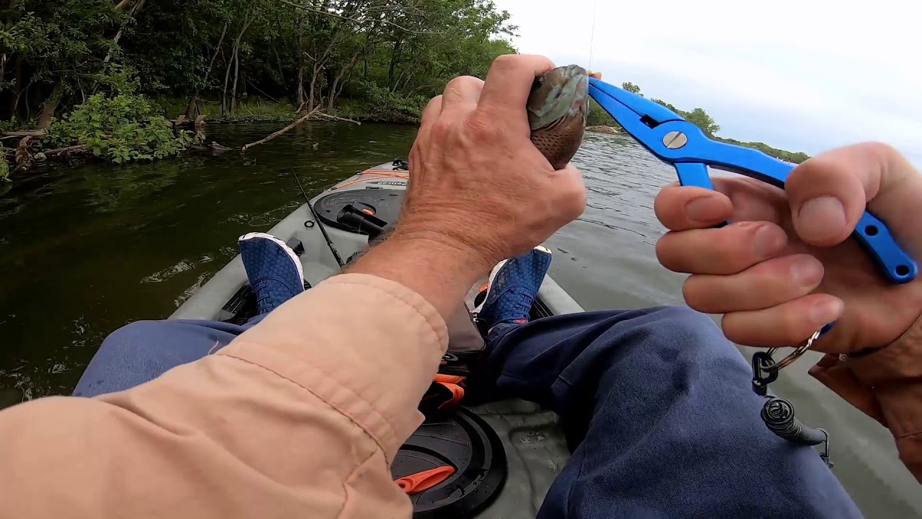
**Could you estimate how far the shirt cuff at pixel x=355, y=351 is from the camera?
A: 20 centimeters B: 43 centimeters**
B

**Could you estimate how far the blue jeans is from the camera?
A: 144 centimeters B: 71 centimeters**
B

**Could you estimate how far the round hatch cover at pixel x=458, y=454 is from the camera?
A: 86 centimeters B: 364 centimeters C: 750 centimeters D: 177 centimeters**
A

